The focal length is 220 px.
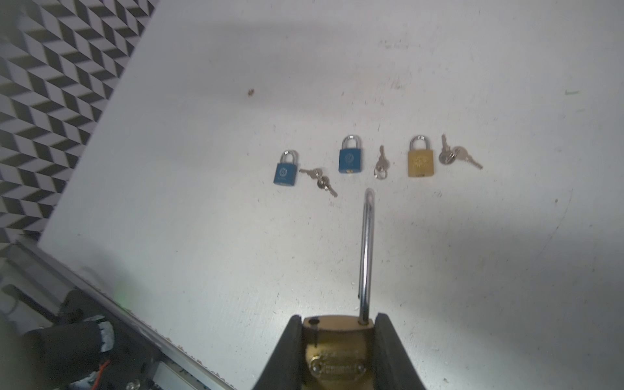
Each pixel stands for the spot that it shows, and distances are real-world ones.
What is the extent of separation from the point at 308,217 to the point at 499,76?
0.822 feet

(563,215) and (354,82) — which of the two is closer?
(563,215)

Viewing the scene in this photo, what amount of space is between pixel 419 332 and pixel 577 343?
0.12 m

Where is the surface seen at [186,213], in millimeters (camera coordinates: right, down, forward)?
(-212, 9, 305)

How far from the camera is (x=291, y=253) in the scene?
0.813 feet

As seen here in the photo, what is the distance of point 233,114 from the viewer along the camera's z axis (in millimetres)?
325

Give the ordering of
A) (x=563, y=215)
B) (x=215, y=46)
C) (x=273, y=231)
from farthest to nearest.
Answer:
(x=215, y=46), (x=273, y=231), (x=563, y=215)

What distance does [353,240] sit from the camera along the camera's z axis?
0.764 ft

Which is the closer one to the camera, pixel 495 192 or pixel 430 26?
pixel 495 192

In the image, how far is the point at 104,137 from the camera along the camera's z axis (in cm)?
40.0

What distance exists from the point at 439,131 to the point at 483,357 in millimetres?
203

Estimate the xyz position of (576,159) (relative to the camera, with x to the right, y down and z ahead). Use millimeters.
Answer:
(215, -42, 195)

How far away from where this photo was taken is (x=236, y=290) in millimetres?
256

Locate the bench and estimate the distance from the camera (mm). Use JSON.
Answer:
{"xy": [202, 135], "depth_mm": 332}

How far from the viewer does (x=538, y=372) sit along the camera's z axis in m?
0.17

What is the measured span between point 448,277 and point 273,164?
0.23 m

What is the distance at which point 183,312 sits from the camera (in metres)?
0.27

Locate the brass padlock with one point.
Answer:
[337,357]

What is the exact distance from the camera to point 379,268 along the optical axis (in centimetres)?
22.0
